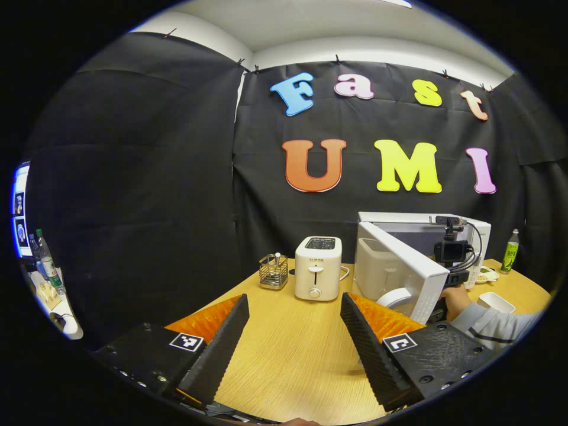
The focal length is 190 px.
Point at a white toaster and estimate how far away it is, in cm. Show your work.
Position in the image: (319, 249)
Edge pixels: (294, 267), (340, 269)
Apparent span = sqrt((340 - 294)**2 + (269 - 267)**2) = 46 px
Real span ~ 11.9 cm
Distance from the camera = focal length * real span / apparent span = 190 * 11.9 / 46 = 49.2 cm
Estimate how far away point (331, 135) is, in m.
0.883
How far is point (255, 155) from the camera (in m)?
0.931
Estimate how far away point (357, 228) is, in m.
0.877
